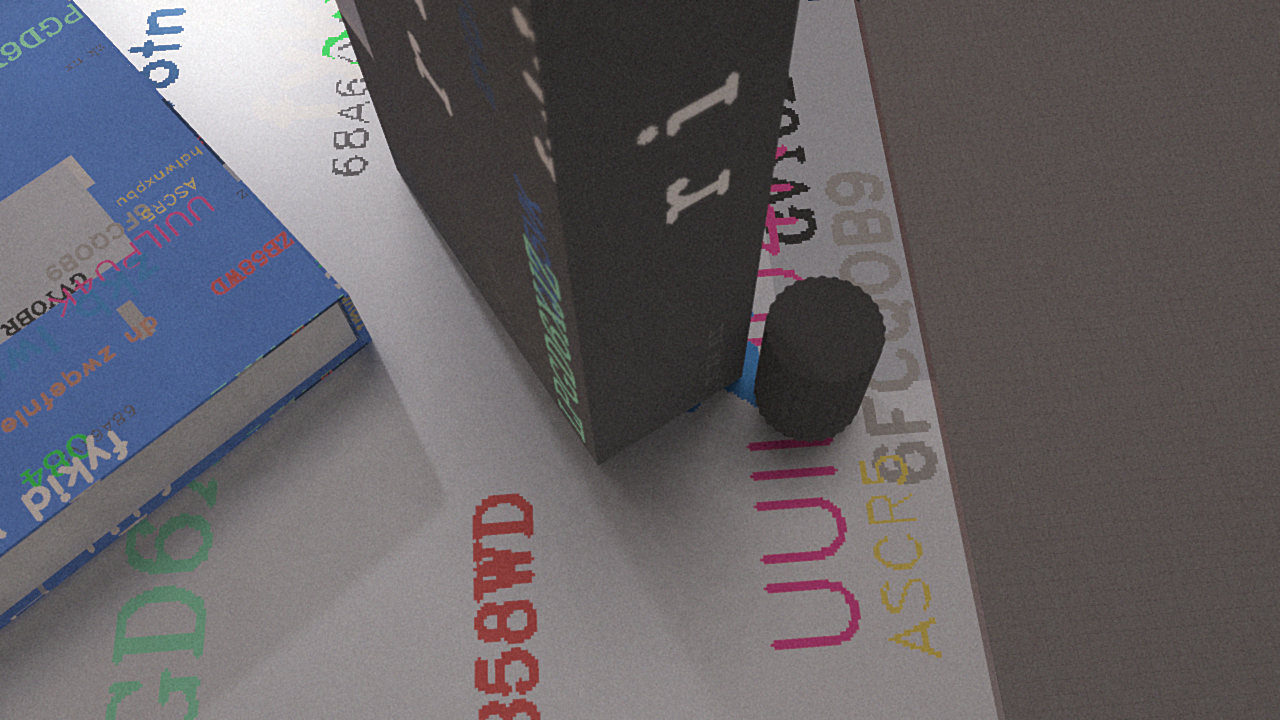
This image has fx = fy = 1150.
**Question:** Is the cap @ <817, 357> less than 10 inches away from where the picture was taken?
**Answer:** Yes

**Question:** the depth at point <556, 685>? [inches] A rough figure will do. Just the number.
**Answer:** 9

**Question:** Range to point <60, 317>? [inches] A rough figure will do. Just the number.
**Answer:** 9

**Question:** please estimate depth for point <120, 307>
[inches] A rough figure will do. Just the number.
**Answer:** 9

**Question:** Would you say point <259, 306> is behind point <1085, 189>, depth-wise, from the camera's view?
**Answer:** No

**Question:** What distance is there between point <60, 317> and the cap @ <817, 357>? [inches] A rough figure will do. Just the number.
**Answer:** 6

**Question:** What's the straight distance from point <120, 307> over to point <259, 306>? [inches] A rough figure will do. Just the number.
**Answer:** 1

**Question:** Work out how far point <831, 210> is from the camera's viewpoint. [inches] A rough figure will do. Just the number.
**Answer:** 10

